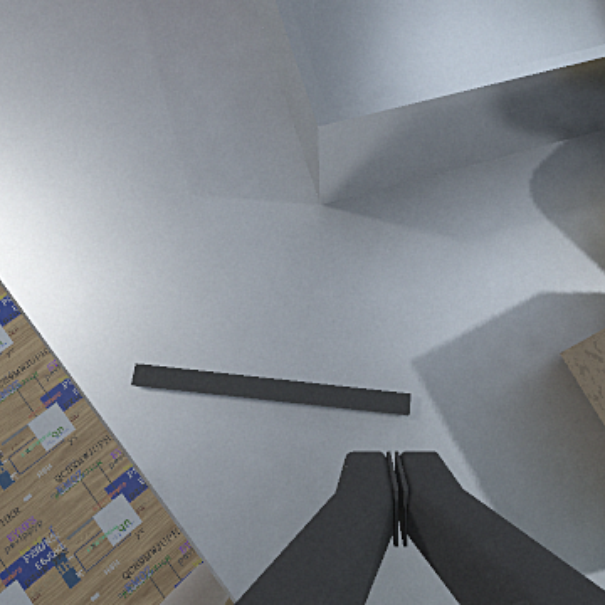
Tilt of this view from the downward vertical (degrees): 15 deg
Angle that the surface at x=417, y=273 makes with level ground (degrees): 0 deg
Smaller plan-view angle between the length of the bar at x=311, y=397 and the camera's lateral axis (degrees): 7 deg
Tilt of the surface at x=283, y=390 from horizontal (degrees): 1 deg
